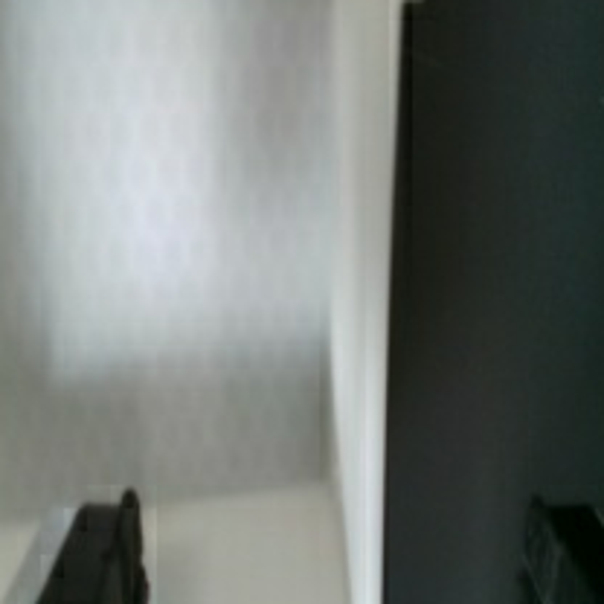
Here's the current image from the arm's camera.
### Which has the larger distance to the camera, point 466,544 or point 309,97?
It would be point 466,544.

### Which has the larger distance to the camera, point 236,27 or point 309,509?
It would be point 309,509.

### Which has the larger distance to the camera, point 509,268 or point 47,56?
It would be point 509,268.

### Measure how far point 236,27 and point 152,245 are from each other. Use cm.
Best guess: 3.9 centimeters.

